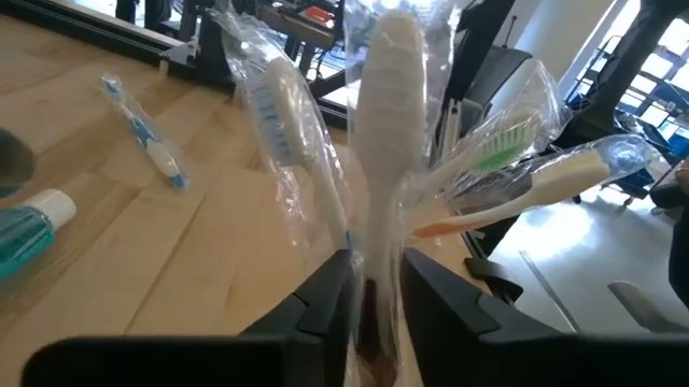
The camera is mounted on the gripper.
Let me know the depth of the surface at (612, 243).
319.0 centimetres

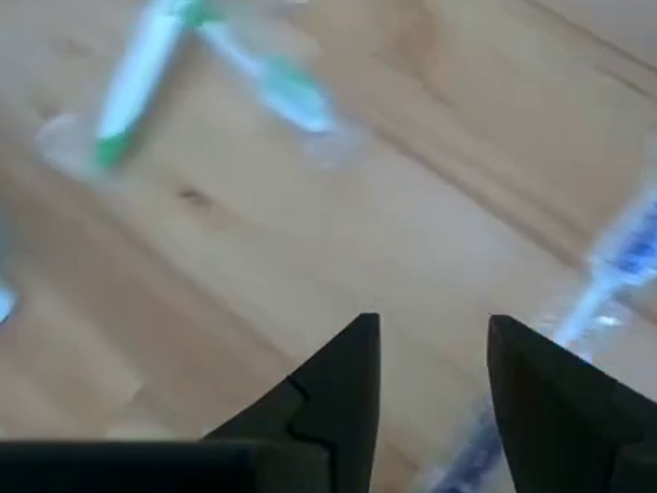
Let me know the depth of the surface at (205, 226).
19.0 centimetres

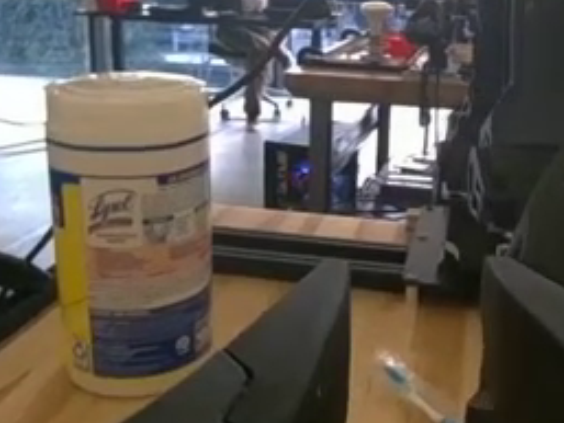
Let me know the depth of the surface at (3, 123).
448.8 centimetres

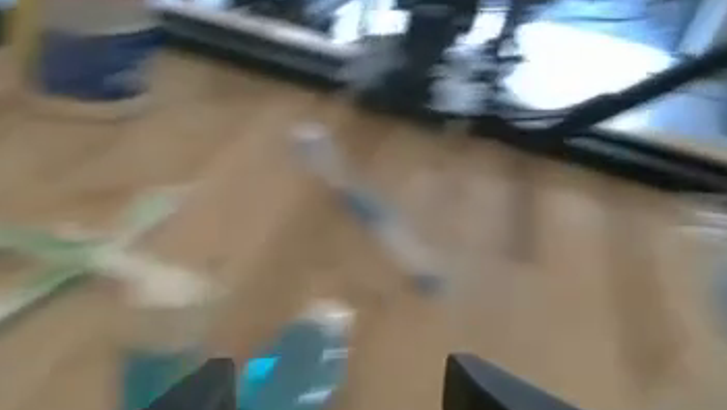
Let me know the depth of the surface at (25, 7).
45.3 centimetres

